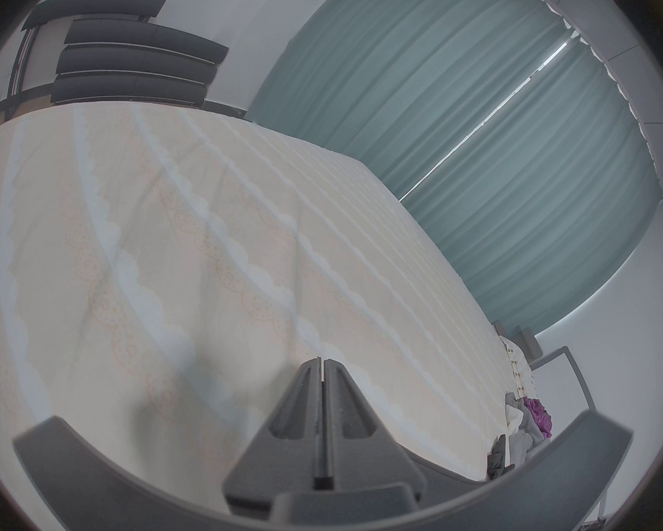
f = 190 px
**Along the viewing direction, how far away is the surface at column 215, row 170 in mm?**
Roughly 180 millimeters.

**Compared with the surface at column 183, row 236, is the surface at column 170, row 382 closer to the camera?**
Yes.

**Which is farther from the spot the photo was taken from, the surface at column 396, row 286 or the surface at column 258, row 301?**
The surface at column 396, row 286.

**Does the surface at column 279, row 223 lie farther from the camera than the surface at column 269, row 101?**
No.

